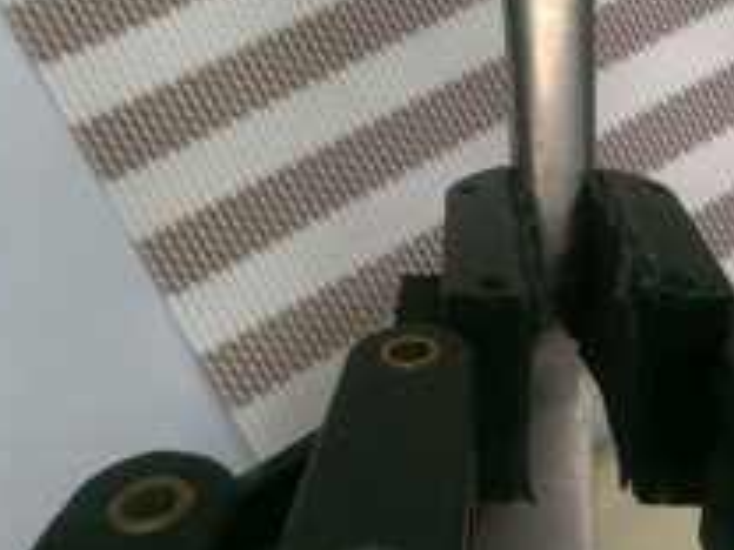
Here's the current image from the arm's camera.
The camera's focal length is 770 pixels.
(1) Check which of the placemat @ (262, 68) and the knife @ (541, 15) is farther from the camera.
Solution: placemat
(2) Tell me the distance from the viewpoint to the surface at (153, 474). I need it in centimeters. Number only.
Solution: 6.5
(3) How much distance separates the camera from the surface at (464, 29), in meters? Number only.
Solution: 0.144
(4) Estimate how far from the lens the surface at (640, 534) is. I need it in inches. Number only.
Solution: 5.7
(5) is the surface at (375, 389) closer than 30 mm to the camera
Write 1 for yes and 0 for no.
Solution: 0
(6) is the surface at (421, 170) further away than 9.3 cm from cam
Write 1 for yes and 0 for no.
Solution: 1
